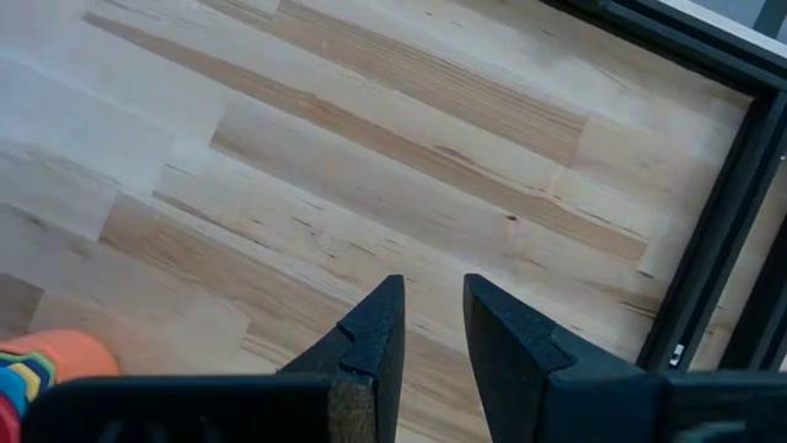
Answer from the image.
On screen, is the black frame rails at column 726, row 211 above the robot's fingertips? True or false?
True
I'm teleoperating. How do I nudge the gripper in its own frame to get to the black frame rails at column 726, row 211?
Right 20.7 centimeters, then down 2.9 centimeters, then forward 15.7 centimeters
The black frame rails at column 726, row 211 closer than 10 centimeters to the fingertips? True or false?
False
